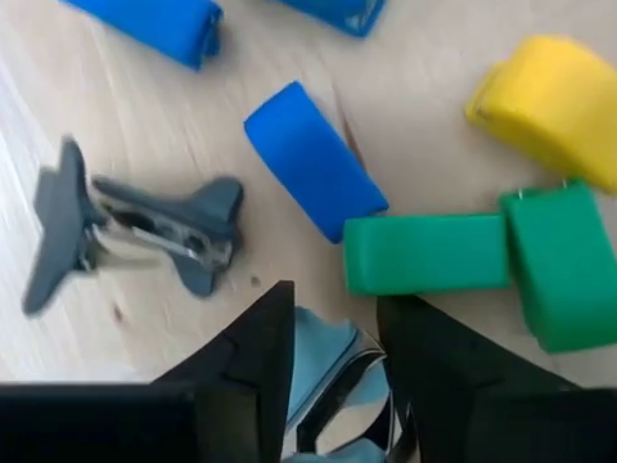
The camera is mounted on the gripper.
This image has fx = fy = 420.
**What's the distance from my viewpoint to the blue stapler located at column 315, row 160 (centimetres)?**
9.7 centimetres

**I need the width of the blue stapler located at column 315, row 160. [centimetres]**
1.7 centimetres

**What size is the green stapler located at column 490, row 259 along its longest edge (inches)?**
1.4 inches

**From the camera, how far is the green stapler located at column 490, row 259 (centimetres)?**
9.3 centimetres

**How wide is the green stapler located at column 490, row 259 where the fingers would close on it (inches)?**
0.7 inches

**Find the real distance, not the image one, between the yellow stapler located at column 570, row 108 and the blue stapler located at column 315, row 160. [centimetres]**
5.3 centimetres

